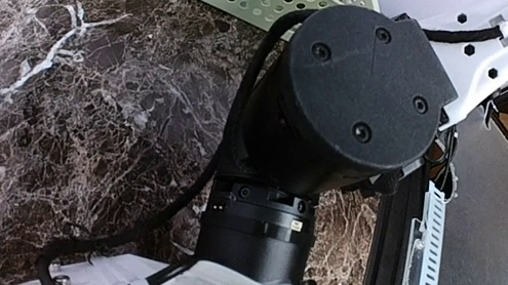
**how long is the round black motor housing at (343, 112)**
I'd say 3 in.

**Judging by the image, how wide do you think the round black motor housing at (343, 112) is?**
Approximately 2 in.

